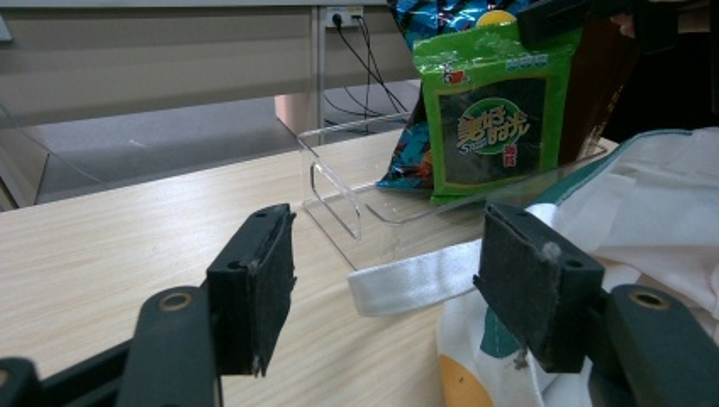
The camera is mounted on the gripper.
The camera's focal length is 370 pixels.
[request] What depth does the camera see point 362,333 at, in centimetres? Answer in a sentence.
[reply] The distance between the lens and point 362,333 is 26.0 cm.
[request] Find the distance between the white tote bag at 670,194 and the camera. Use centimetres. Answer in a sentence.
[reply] The distance between the lens and the white tote bag at 670,194 is 25.3 cm.
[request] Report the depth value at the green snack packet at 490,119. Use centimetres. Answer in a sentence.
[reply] The green snack packet at 490,119 appears at a camera distance of 30.6 cm.
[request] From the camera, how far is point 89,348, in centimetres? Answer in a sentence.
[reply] Seen from the camera, point 89,348 lies at a depth of 23.8 cm.
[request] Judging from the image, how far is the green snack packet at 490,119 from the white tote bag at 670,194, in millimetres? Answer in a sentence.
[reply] The Euclidean distance from the green snack packet at 490,119 to the white tote bag at 670,194 measures 135 mm.
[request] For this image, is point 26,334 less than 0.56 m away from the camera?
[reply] Yes.
